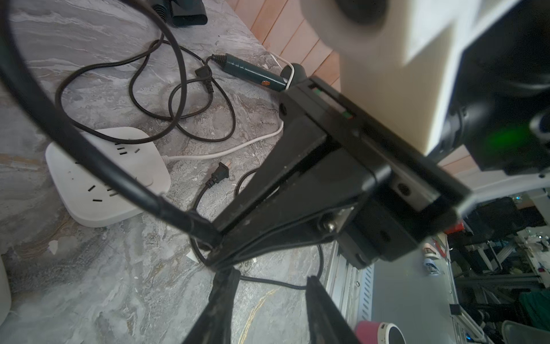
Distance between end-effector fingertips and the white power strip? In centimetres, please. Just the number.

19.8

